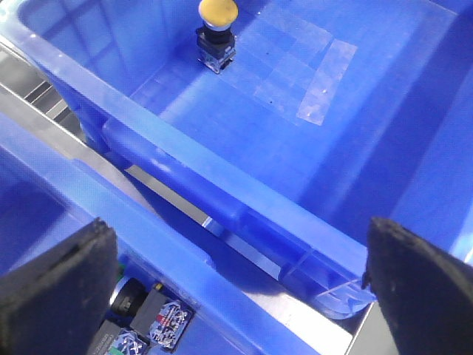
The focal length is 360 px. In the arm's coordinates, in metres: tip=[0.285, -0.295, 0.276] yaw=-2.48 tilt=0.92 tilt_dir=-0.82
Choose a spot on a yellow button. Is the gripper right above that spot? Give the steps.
Yellow button: pixel (218, 11)
Where the gripper would land: (247, 304)
Offset right in the image ~ -0.030 m
Offset up in the image ~ 0.272 m
Image right, in the arm's axes = (cos(yaw), sin(yaw)) = (cos(-2.48), sin(-2.48)) = (-0.789, -0.614)
Image up, in the arm's axes = (-sin(yaw), cos(yaw)) = (0.614, -0.789)
Move = offset right * image right + offset up * image up = -0.030 * (-0.789, -0.614) + 0.272 * (0.614, -0.789) = (0.191, -0.196) m
Goal = tip + move = (0.285, -0.295) + (0.191, -0.196) = (0.476, -0.491) m
Distance to move = sqrt(0.191**2 + (-0.196)**2) = 0.274 m
Lined up (within 0.02 m)? 0.274 >= 0.02, so no
